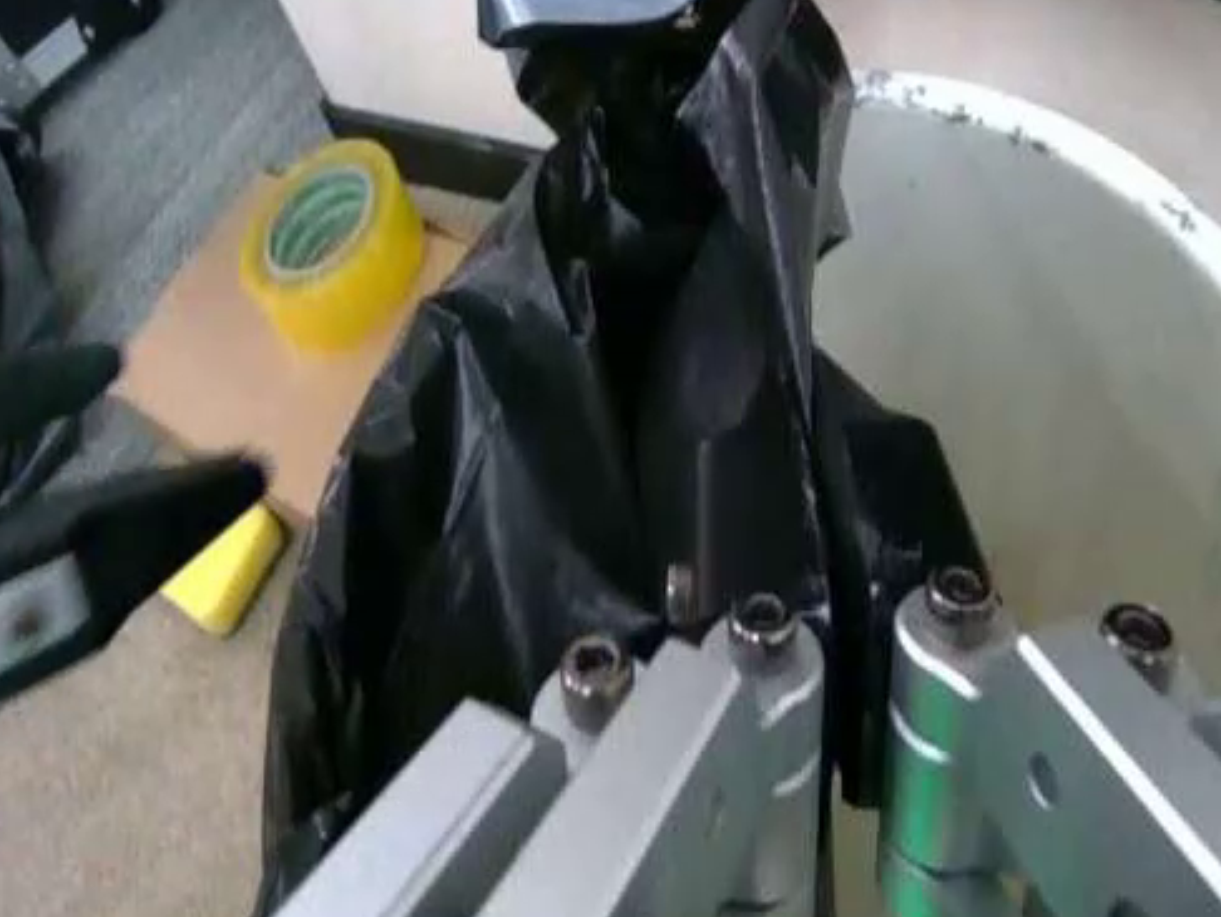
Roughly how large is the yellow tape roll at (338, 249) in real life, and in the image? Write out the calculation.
Real size ≈ 13.4 cm
Edge pixels: (284, 178), (389, 315)
Size in pixels = √((389 − 284)² + (315 − 178)²) = 173 px
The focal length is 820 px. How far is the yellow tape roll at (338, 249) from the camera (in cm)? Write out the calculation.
Distance from the camera = focal length × real size ÷ size in pixels = 820 × 13.4 ÷ 173 = 63.5 cm
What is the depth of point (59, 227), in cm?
87.5
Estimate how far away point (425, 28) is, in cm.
59.3
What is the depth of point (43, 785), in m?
0.56
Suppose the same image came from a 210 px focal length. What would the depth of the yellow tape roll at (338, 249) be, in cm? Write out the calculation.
Distance from the camera = focal length × real size ÷ size in pixels = 210 × 13.4 ÷ 173 = 16.3 cm
